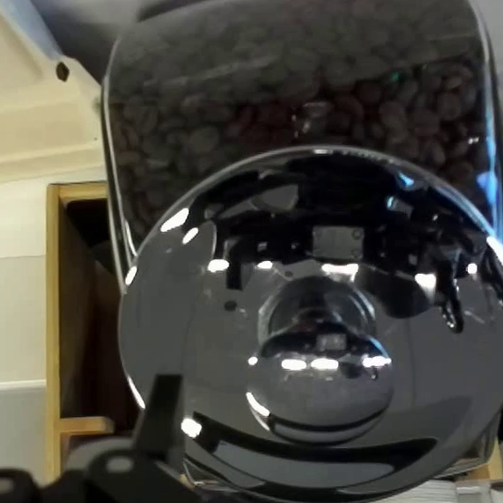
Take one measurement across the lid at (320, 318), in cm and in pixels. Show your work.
Real span ≈ 12.3 cm
Edges: (216, 175), (434, 475)
Apparent span = sqrt((434 - 216)^2 + (475 - 175)^2) = 371 px
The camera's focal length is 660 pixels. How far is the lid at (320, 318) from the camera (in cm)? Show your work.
Distance from the camera = focal length * real span / apparent span = 660 * 12.3 / 371 = 21.9 cm
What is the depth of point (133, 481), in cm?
11.0
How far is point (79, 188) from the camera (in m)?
0.417
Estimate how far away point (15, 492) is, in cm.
10.5
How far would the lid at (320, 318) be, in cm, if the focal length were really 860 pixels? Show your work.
Distance from the camera = focal length * real span / apparent span = 860 * 12.3 / 371 = 28.5 cm
